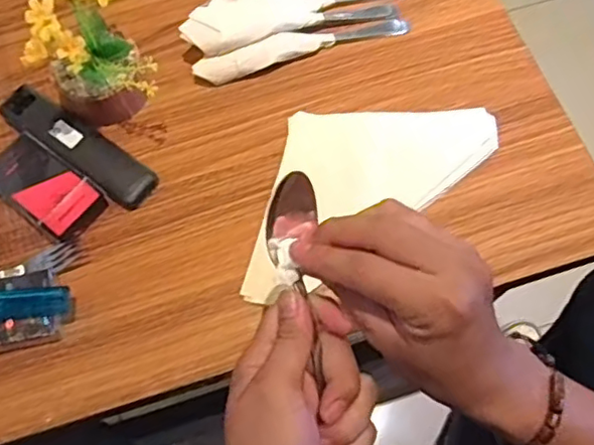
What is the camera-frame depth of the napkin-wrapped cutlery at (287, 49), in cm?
58.8
